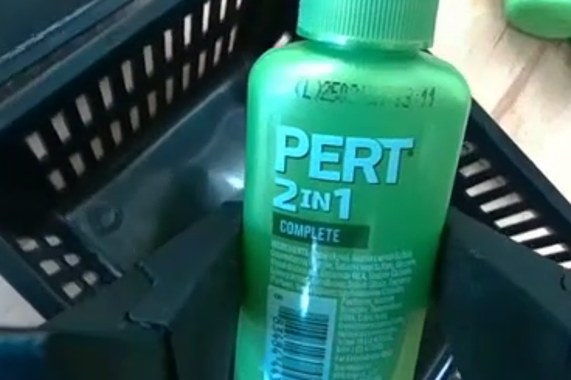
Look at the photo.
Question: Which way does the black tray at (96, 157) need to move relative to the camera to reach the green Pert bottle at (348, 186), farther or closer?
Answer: Closer.

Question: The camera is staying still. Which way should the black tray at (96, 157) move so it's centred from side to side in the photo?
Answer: Right.

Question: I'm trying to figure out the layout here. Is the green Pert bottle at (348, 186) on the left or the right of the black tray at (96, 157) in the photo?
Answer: Right.

